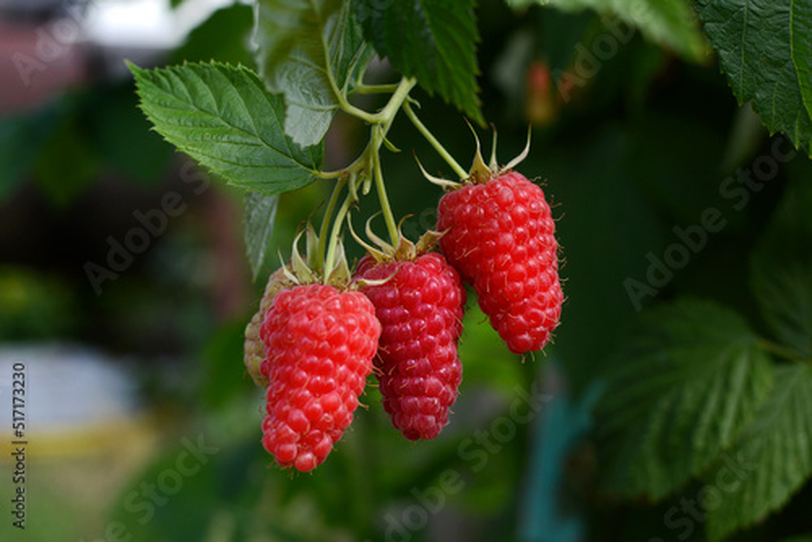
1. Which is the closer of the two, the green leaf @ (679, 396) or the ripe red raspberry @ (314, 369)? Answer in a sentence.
In the depth comparison of the green leaf @ (679, 396) and the ripe red raspberry @ (314, 369), the closer one is the ripe red raspberry.
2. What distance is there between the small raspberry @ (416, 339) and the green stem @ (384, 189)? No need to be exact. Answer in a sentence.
The actual distance between the small raspberry @ (416, 339) and the green stem @ (384, 189) is close to 27 mm.
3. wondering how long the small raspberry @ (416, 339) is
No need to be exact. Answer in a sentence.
The estimated length of the small raspberry @ (416, 339) is 28 mm.
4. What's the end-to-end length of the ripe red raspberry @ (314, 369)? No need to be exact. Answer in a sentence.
Taking its longest dimension, the ripe red raspberry @ (314, 369) measures about 29 mm.
